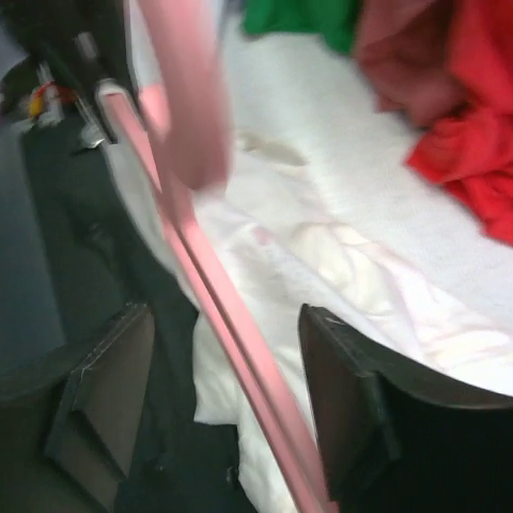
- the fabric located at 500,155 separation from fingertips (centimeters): 35
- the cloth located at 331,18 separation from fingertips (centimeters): 39
